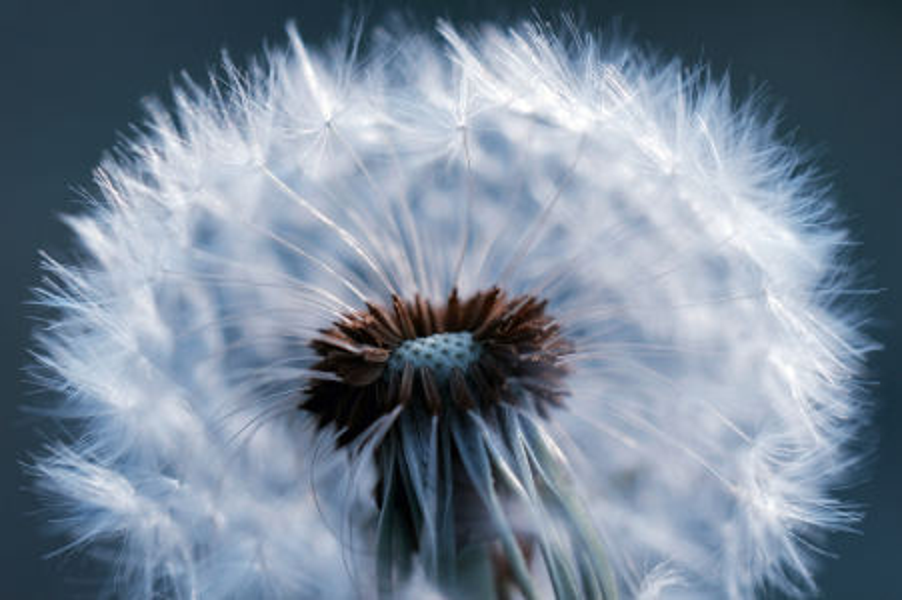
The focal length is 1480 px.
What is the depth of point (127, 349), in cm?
8.3
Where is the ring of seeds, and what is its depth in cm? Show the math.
Position in the image: (435, 359)
Edges: (305, 389), (567, 341)
Span in the image = √((567 − 305)² + (389 − 341)²) = 266 px
Real span ≈ 1.4 cm
Distance from the camera = focal length × real span / span in the image = 1480 × 1.4 / 266 = 7.8 cm
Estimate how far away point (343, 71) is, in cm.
8.7
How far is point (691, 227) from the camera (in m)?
0.08
